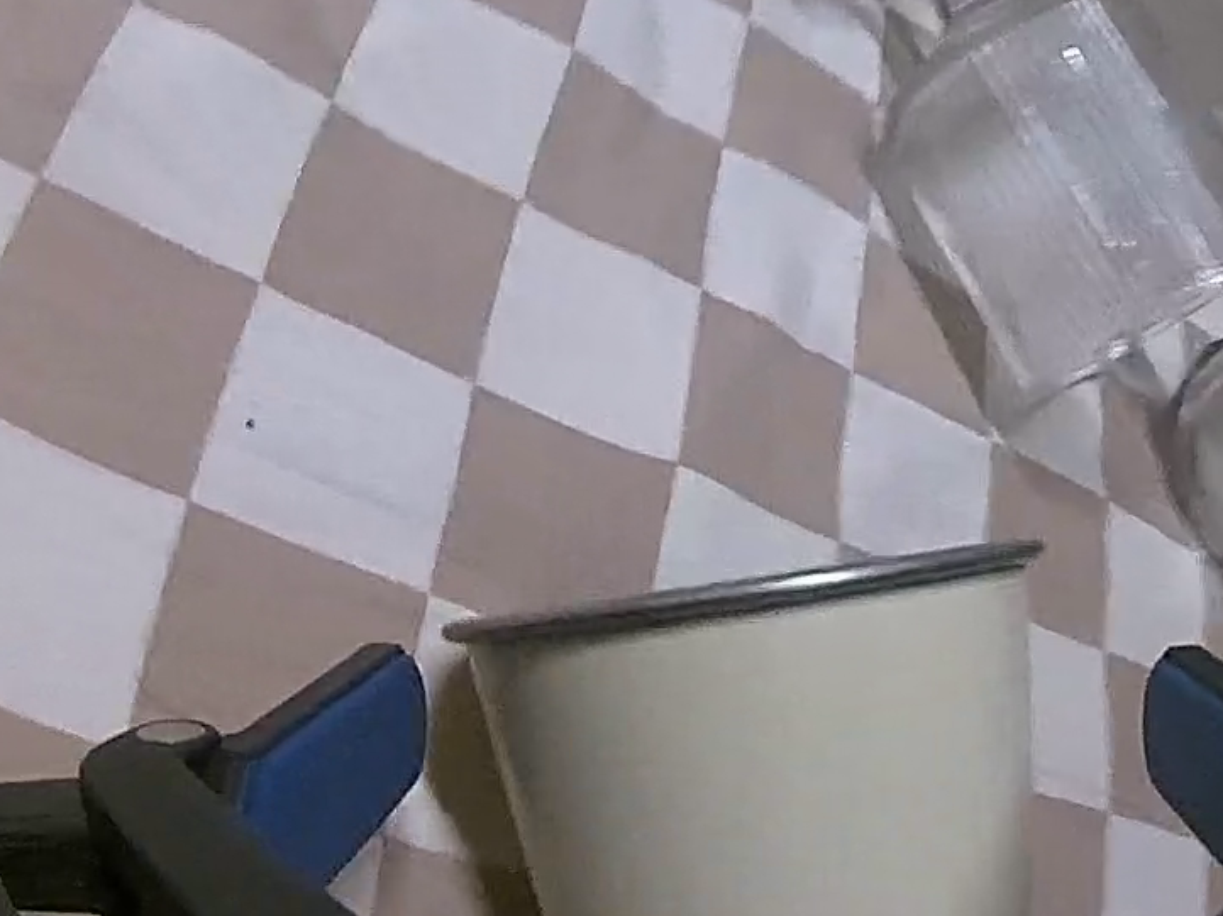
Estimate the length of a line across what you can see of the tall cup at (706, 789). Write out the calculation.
Actual size ≈ 6.4 cm
Opposite edges: (512, 800), (1028, 773)
Size in pixels = √((1028 − 512)² + (800 − 773)²) = 517 px
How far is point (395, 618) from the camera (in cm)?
18.3
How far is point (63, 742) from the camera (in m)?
0.144
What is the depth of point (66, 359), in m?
0.163
